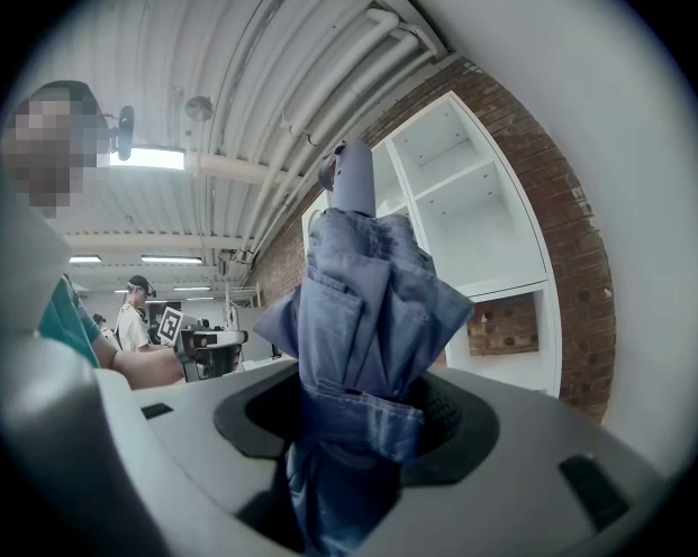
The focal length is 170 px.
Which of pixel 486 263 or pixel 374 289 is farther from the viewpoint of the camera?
pixel 486 263

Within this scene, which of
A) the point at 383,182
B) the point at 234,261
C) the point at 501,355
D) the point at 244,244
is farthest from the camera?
the point at 234,261

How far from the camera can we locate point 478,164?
0.338 meters

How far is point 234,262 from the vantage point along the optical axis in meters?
3.457

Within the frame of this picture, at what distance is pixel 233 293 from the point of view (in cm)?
322.0

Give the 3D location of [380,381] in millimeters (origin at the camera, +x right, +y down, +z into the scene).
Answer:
(15, 51, 76)

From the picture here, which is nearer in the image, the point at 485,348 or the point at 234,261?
the point at 485,348

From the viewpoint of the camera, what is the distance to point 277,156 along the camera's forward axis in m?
1.177

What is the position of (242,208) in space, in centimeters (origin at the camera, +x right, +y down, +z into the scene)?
(-167.5, -110.2, 232.4)

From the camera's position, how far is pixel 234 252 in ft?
11.386

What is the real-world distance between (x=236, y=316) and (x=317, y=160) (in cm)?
247.6

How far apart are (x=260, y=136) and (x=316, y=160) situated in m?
0.666

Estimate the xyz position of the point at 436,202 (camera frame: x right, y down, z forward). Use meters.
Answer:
(0.295, -0.258, 0.510)

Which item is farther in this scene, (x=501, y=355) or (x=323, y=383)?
(x=501, y=355)

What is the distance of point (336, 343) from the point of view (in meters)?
0.076

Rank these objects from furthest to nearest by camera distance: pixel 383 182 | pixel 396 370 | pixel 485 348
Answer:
pixel 383 182
pixel 485 348
pixel 396 370

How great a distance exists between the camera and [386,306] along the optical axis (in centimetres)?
8.0

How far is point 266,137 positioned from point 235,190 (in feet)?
3.235

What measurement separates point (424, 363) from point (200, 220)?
3.554 m

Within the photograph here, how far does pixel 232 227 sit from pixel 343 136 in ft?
8.904

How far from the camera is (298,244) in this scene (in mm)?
1892

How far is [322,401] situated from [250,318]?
2.998 meters

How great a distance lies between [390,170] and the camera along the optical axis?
0.735 meters
